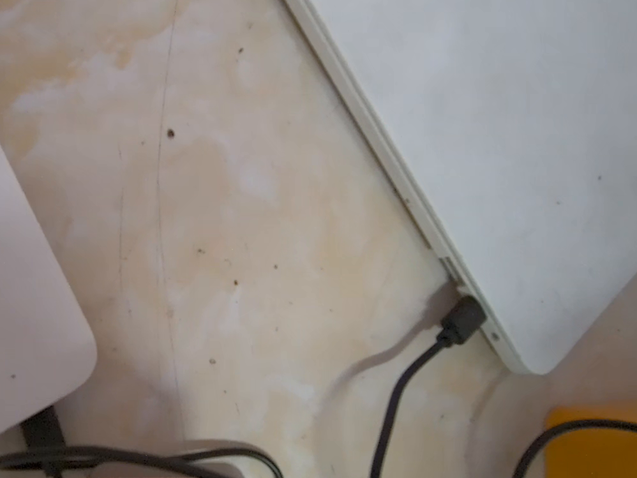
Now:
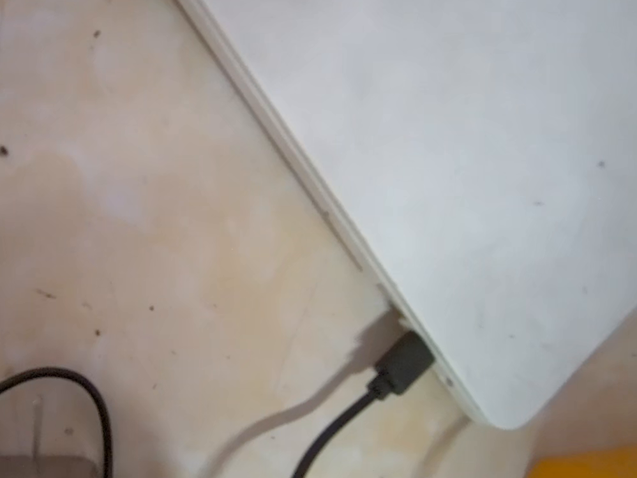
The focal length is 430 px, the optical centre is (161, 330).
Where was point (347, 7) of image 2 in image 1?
[427, 47]
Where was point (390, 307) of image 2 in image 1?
[450, 279]
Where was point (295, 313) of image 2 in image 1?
[380, 278]
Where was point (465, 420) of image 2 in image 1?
[504, 373]
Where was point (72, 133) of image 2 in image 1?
[221, 124]
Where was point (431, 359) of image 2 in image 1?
[483, 317]
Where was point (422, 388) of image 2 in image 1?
[473, 344]
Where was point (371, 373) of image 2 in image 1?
[438, 328]
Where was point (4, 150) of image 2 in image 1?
[171, 133]
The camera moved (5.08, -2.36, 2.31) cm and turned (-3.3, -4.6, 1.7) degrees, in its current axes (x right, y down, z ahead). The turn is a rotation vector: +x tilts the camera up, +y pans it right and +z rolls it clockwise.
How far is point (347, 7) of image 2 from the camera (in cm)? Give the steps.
Match in image 1: (427, 47)
Lens distortion: small, but non-square pixels can throw off triangulation
Depth by eye: about 10.8 cm
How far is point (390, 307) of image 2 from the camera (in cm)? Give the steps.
Match in image 1: (450, 279)
Lens distortion: small
Without the rotation = (450, 279) rotated by (3.3, 4.6, -1.7) degrees = (504, 240)
Parallax in x = 504 - 390 = 114 px
Pixels from centre = 504 - 161 = 343 px
Depth = (focal length * move right - pixels from centre * move ahead) / parallax = (430 * 5.08 - 343 * 2.31) / 114 = (2184.4 - 792.33) / 114 = 1392.07 / 114 = 12.2 cm
